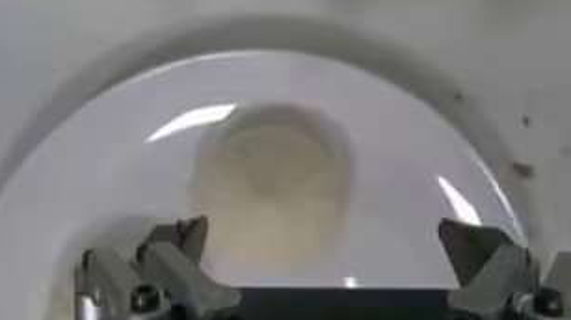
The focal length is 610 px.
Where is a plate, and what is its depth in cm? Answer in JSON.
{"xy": [51, 226], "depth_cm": 32.5}
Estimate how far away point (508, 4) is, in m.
0.371
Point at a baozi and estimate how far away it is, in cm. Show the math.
Pixel: (272, 173)
Edge pixels: (245, 274), (293, 106)
Size in pixels = sqrt((293 - 245)^2 + (274 - 106)^2) = 175 px
Actual size: about 9.8 cm
Distance from the camera = focal length * actual size / size in pixels = 610 * 9.8 / 175 = 34.2 cm
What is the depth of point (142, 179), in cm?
33.6
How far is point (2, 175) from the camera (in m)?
0.340
